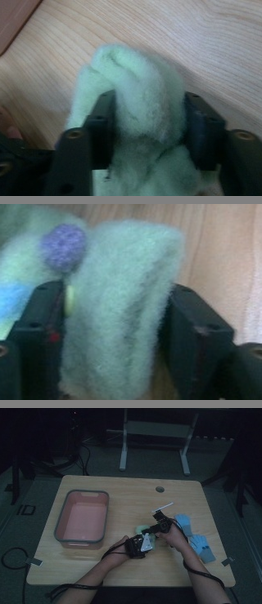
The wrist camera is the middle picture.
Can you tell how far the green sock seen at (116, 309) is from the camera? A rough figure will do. About 0.08 meters.
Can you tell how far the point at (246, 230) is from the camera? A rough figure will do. About 0.12 meters.
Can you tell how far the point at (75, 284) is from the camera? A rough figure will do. About 0.09 meters.
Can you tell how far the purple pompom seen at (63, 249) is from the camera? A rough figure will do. About 0.09 meters.
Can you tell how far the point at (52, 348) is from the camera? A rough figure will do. About 0.07 meters.
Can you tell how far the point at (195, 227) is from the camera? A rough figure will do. About 0.13 meters.
